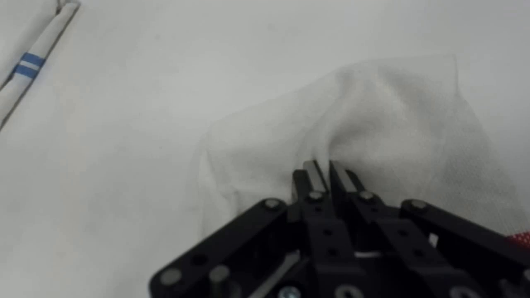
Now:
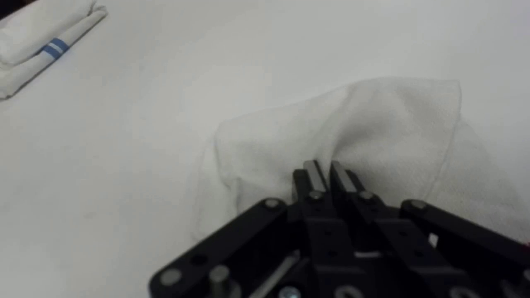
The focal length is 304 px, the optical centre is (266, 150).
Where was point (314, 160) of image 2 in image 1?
moved
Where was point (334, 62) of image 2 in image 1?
out of view
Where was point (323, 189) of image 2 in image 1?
on the gripper
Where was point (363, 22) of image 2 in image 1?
out of view
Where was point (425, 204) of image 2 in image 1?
on the gripper
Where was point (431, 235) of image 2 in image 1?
on the gripper
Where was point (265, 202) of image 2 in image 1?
on the gripper
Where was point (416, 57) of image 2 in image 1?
out of view
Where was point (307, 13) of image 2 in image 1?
out of view
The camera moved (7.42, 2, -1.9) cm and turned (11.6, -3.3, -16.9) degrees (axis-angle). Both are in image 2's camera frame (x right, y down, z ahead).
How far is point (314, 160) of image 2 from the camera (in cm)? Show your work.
Match in image 1: it moved, so can't triangulate
Depth by eye ≈ 16.9 cm
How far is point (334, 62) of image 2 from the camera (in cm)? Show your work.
Match in image 1: out of view, so can't triangulate
Depth by eye ≈ 24.1 cm
